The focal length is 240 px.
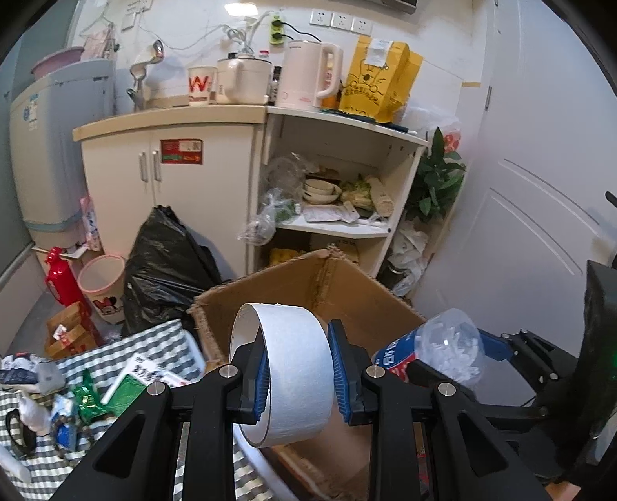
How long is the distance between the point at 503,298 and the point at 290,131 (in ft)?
3.430

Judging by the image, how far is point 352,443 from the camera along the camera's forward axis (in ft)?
0.830

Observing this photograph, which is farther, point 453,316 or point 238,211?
point 238,211

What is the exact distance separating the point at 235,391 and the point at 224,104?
26.05 inches

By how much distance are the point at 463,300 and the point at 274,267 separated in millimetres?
852

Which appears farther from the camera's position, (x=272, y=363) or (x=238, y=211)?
(x=238, y=211)

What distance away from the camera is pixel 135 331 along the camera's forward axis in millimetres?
644

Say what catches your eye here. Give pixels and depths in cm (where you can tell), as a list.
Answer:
- green packet [88,392]
- checked table [153,342]: 28.1 cm
- booklet [147,375]: 17.8 cm

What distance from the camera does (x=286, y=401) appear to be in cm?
8.4

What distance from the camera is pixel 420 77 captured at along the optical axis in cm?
78.5

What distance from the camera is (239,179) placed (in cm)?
66.1

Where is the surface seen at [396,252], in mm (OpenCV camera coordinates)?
(395, 6, 1040)

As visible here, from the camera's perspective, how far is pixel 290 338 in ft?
0.316

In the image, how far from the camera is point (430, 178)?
0.776m

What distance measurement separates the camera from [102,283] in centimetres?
74.4

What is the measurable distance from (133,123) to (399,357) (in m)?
0.833

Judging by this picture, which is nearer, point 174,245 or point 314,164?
point 174,245

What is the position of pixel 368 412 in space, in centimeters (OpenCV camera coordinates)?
(1.9, 5.1, 6.2)
